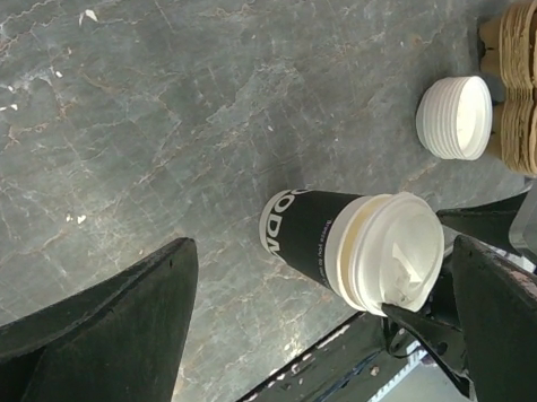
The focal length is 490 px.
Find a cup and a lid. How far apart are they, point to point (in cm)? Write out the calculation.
Cup: at (362, 242), depth ≈ 32.7 cm
Lid: at (399, 251), depth ≈ 33.1 cm
Offset across the image ≈ 2.6 cm
Depth offset = 33.1 - 32.7 = 0.4 cm
Distance = sqrt(offset across the image^2 + depth offset^2) = sqrt(2.6^2 + 0.4^2) = 2.6 cm
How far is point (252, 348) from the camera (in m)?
0.435
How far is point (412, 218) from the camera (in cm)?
33.5
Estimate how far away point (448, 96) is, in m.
0.519
